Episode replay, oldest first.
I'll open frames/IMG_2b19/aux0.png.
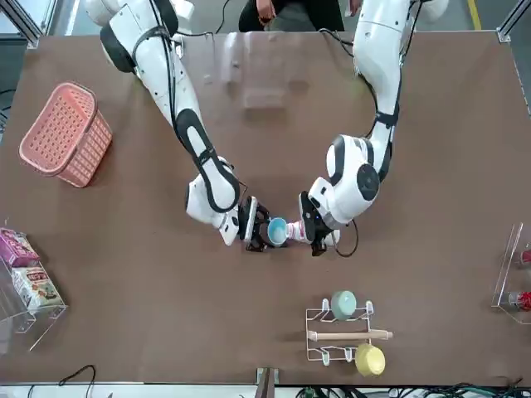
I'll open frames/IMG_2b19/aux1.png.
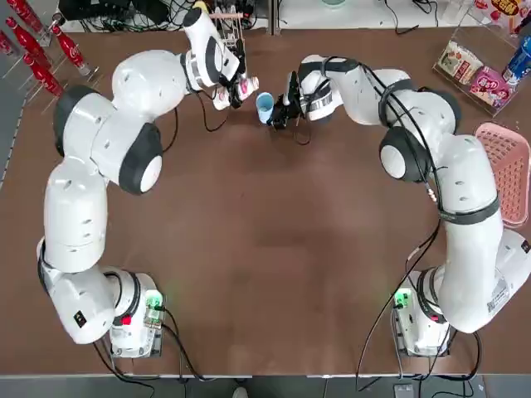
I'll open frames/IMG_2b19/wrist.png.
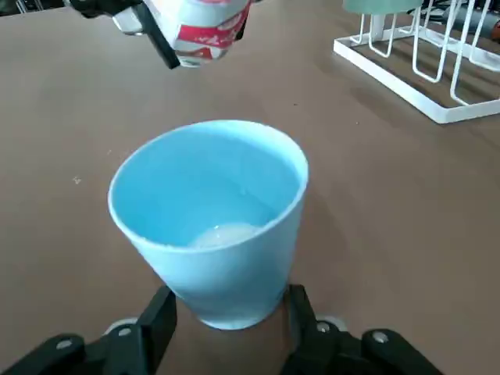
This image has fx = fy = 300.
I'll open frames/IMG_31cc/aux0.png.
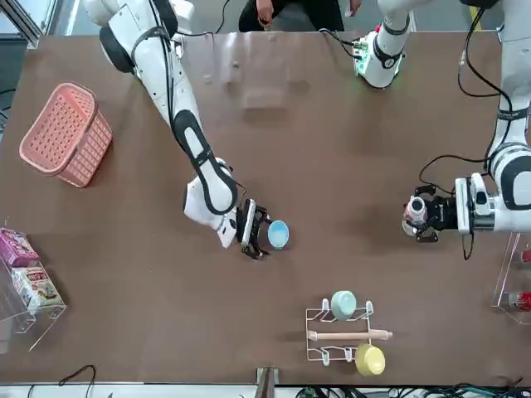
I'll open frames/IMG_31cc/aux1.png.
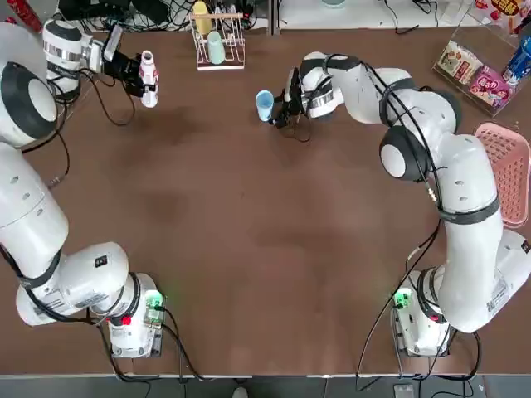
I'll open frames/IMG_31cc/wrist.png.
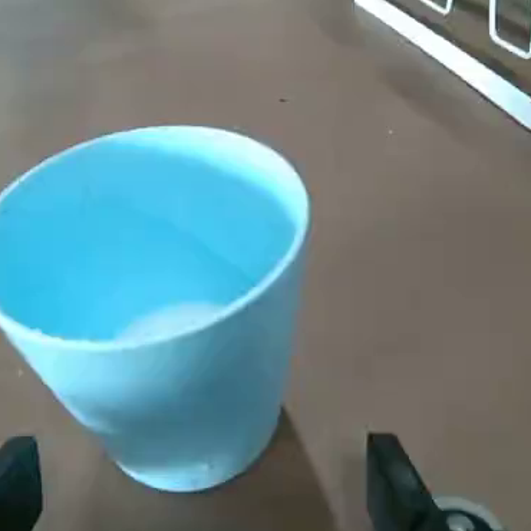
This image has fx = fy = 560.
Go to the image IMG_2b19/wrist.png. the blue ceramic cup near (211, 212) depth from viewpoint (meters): 0.166
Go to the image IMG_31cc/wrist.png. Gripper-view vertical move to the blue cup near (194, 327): up
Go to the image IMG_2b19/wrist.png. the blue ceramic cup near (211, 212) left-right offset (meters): left 0.013
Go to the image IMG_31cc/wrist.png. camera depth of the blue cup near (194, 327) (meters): 0.103
